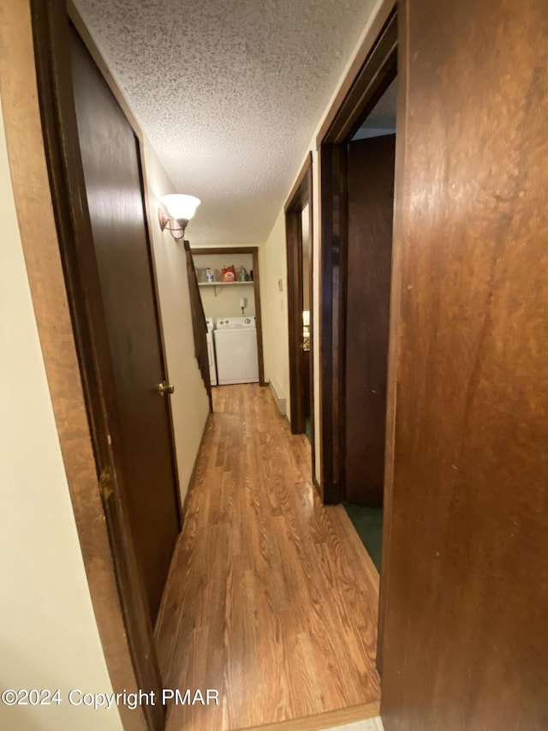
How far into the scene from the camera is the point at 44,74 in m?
0.53

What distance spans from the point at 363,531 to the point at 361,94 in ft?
6.74

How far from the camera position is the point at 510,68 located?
0.37 m

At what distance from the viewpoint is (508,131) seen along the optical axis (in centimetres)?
38

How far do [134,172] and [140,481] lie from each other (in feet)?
4.33

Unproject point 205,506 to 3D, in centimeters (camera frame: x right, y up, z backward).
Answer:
(-45, -94, -185)

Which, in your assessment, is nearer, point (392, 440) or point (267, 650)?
point (392, 440)

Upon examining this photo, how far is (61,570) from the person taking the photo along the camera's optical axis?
680 millimetres

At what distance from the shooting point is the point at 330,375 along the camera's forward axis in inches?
64.5

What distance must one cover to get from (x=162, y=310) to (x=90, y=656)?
1356 mm

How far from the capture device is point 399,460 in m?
0.69

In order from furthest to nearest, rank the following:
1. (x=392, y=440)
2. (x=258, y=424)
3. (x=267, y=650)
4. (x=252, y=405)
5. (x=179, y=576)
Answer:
(x=252, y=405)
(x=258, y=424)
(x=179, y=576)
(x=267, y=650)
(x=392, y=440)

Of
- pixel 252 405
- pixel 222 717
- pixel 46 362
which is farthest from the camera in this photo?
pixel 252 405

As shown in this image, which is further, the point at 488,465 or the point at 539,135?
the point at 488,465

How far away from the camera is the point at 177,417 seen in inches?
69.2

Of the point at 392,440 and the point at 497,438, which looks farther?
the point at 392,440

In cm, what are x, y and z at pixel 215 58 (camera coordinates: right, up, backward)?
(-21, 107, -97)

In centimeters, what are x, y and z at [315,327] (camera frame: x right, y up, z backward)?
(25, 23, -171)

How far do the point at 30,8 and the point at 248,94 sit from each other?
877mm

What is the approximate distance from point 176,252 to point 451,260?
1948 mm

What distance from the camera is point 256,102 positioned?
1.21m

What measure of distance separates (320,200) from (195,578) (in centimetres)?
201

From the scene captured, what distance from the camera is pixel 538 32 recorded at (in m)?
0.33
